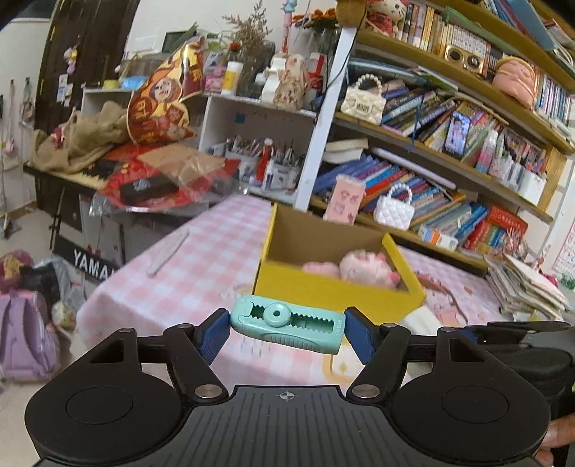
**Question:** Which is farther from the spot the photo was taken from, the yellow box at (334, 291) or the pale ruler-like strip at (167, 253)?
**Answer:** pale ruler-like strip

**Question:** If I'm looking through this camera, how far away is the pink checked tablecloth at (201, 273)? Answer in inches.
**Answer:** 18.1

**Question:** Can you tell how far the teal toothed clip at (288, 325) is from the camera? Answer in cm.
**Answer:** 14.0

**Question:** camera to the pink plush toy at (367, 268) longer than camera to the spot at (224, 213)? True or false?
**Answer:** False.

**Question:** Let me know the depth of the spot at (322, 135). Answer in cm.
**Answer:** 74.2

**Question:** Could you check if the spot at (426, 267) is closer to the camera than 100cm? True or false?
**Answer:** True.

